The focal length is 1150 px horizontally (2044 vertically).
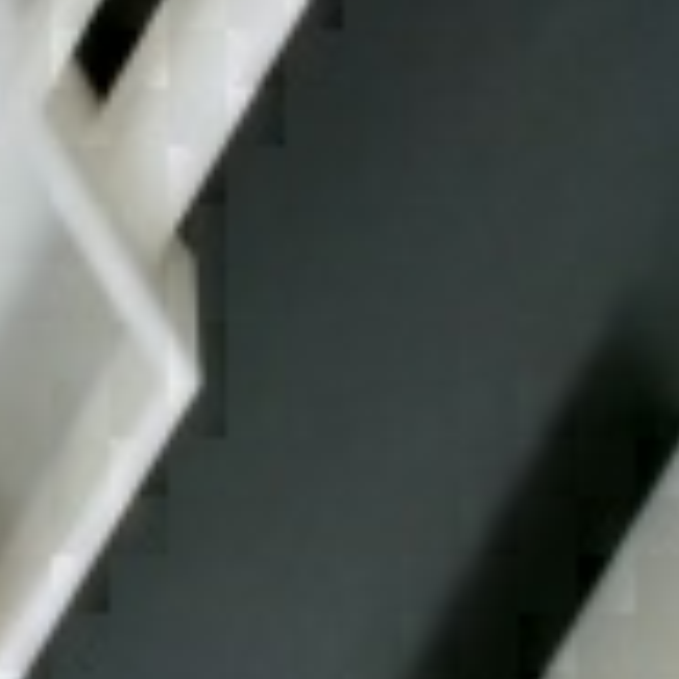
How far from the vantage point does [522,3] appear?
18.8 centimetres

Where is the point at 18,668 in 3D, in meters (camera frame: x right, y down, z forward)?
(-0.048, 0.028, 0.167)

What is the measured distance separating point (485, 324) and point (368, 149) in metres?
0.027

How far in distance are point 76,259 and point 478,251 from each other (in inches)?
2.61

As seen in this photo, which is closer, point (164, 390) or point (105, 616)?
point (164, 390)

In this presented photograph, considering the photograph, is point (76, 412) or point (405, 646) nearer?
point (76, 412)

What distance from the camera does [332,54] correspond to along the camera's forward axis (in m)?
0.185

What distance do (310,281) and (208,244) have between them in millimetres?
17

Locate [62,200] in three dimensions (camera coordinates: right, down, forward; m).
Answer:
(-0.037, -0.011, 0.152)

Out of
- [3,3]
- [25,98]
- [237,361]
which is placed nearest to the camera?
[25,98]

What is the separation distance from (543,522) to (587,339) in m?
0.020

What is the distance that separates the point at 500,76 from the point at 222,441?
0.185 ft

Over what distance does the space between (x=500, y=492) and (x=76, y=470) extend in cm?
7.4

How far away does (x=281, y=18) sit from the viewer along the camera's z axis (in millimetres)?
164

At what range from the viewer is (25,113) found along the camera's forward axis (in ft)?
0.491

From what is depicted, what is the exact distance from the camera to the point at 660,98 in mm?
195

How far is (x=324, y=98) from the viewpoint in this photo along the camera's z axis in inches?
7.34

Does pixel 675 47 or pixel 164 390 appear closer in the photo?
pixel 164 390

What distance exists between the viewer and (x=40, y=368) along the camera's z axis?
7.26 inches

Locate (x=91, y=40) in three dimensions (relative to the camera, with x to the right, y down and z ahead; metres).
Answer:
(-0.039, -0.027, 0.178)

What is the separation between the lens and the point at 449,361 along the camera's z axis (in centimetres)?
19.9

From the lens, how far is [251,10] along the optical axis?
0.162m

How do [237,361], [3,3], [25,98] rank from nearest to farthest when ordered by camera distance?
[25,98] < [3,3] < [237,361]
